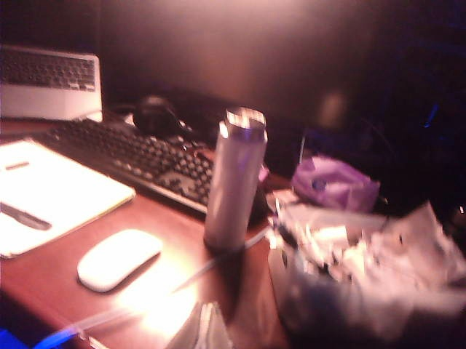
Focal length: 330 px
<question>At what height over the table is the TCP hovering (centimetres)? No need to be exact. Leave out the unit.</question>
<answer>24</answer>
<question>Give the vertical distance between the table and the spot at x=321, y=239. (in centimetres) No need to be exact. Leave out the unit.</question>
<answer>6</answer>
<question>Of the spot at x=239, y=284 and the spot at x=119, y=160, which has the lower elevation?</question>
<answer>spot at x=239, y=284</answer>
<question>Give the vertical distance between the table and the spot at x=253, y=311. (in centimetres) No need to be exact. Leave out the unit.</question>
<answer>0</answer>
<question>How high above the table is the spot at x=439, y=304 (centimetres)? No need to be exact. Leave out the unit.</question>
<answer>7</answer>
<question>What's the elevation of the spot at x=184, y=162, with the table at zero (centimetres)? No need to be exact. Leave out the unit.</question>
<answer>3</answer>
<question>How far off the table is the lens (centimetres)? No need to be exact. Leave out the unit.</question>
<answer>32</answer>
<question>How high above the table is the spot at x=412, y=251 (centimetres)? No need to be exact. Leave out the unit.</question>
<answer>8</answer>
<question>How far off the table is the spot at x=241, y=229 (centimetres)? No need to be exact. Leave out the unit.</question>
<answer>3</answer>
